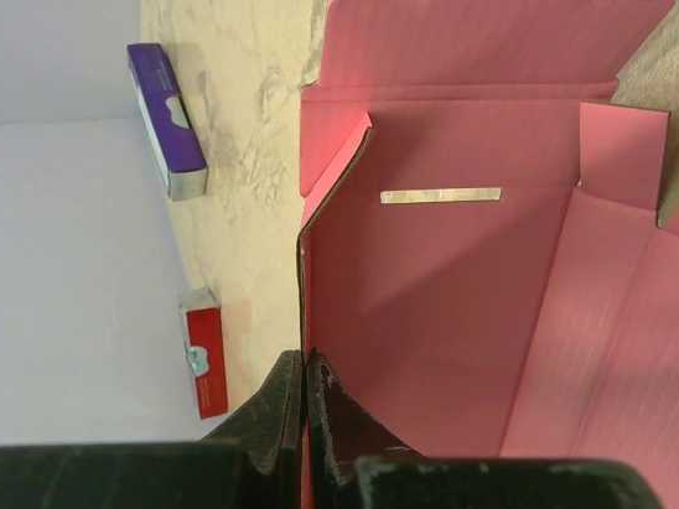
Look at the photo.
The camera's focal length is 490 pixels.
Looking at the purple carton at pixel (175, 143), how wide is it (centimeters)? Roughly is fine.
My estimate is 4 cm.
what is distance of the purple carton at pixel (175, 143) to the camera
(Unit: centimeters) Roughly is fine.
Looks like 51 cm.
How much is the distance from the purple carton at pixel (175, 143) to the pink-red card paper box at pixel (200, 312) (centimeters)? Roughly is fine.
Just about 20 cm.
